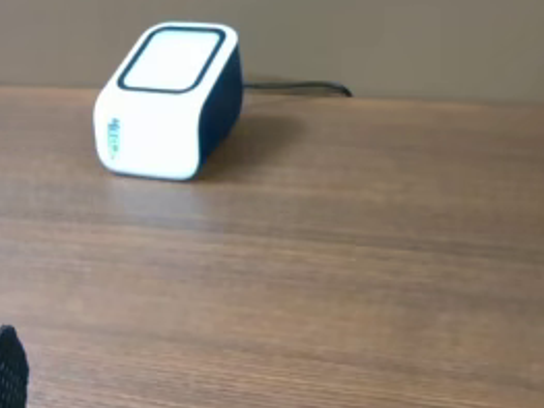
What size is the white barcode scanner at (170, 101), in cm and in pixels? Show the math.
Actual span ≈ 11.2 cm
Edges: (96, 101), (240, 101)
Span in pixels = 240 - 96 = 144 px
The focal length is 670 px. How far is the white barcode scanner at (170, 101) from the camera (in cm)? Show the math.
Distance = focal length × actual span / span in pixels = 670 × 11.2 / 144 = 52.1 cm
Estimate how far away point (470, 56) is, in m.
0.61
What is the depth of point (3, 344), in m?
0.09
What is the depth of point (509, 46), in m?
0.60
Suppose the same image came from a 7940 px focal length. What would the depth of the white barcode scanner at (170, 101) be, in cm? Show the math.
Distance = focal length × actual span / span in pixels = 7940 × 11.2 / 144 = 617.6 cm
